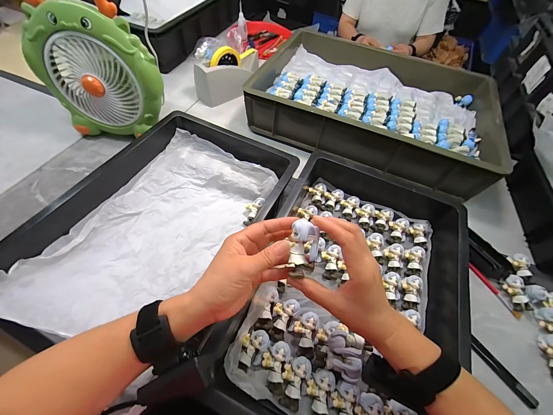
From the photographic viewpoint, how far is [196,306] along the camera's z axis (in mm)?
231

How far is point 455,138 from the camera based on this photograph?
1.842 ft

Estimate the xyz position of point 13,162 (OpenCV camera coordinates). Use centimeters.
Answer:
(-56.6, -9.6, 52.5)

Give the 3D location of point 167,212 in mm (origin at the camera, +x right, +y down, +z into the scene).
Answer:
(-212, 10, 474)

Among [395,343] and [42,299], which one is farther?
[42,299]

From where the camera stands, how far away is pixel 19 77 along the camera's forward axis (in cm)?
88.6

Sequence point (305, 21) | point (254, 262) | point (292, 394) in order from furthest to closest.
point (305, 21), point (292, 394), point (254, 262)

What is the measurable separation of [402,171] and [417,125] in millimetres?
130

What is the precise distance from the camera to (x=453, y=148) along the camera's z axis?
54.7cm

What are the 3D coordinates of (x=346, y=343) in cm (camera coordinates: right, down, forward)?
(9.9, 19.3, 34.7)

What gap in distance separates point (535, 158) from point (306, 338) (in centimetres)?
58.5

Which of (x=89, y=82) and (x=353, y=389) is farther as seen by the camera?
(x=89, y=82)

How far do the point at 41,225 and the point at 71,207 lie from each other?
0.045m

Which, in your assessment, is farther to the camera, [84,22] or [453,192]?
[453,192]

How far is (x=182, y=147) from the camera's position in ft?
1.782

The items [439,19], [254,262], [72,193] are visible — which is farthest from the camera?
[439,19]

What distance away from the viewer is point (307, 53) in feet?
2.505

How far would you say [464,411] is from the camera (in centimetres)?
22.8

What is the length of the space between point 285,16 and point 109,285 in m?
2.156

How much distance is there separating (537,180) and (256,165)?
561mm

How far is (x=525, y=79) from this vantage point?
1.985ft

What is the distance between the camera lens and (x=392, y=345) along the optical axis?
25.2 centimetres

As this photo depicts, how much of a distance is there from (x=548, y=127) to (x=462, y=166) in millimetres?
169
